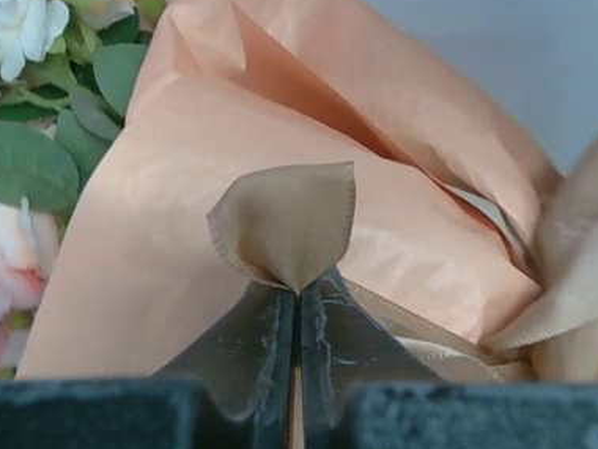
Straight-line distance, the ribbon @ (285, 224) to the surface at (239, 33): 13.1 centimeters.
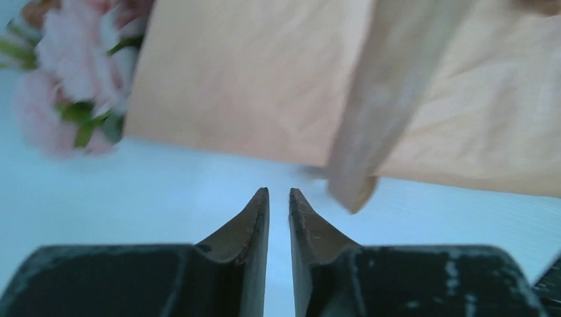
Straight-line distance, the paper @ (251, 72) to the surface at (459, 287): 15.5 centimeters.
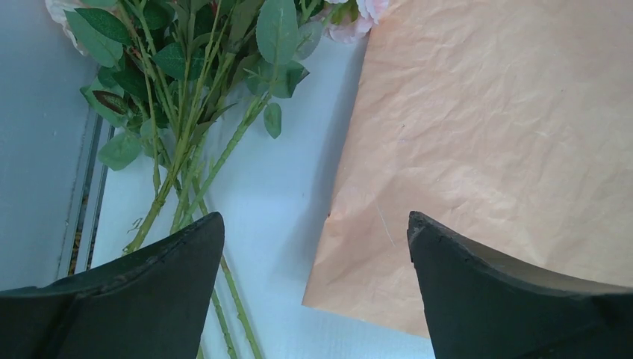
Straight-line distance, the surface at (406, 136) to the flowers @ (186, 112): 18.8 centimeters.
